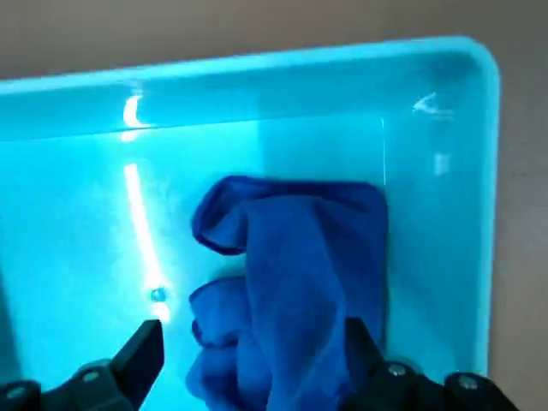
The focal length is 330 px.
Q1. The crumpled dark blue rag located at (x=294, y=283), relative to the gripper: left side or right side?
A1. right

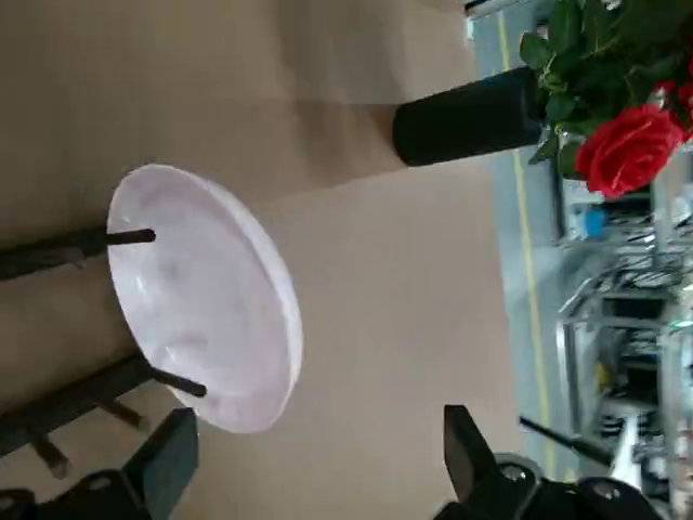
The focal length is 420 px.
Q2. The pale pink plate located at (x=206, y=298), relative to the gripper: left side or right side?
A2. left

